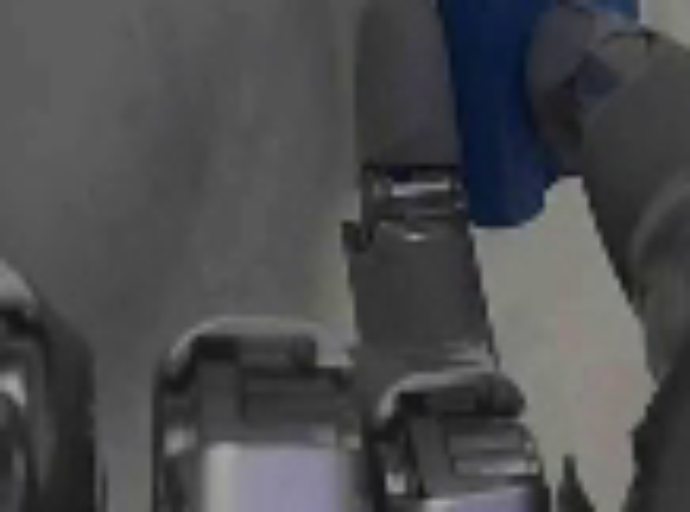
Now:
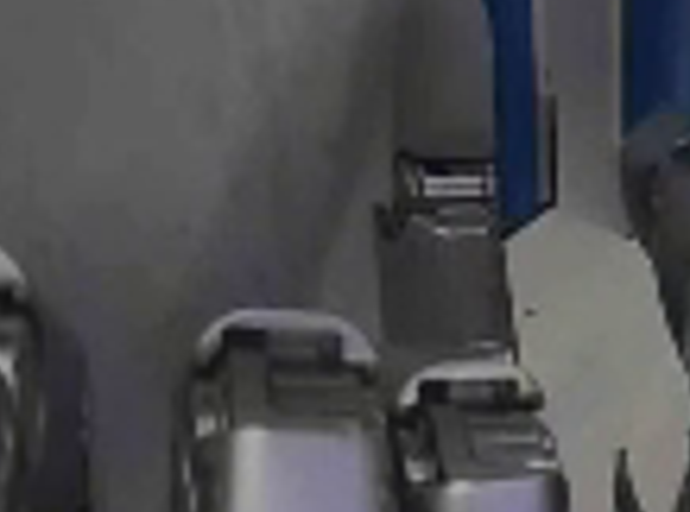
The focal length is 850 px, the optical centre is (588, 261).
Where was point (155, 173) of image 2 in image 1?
[88, 176]
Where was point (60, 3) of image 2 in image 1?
out of view
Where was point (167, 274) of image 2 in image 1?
[106, 265]
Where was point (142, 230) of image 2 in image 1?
[80, 228]
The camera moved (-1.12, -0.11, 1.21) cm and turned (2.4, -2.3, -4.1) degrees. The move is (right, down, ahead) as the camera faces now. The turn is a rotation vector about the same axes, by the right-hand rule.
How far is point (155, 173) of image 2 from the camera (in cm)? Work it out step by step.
Match in image 1: (88, 176)
Lens distortion: too large to triangulate
Depth by eye: about 10.8 cm
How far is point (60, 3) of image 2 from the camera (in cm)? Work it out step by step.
Match in image 1: out of view, so can't triangulate
Depth by eye: about 9.2 cm
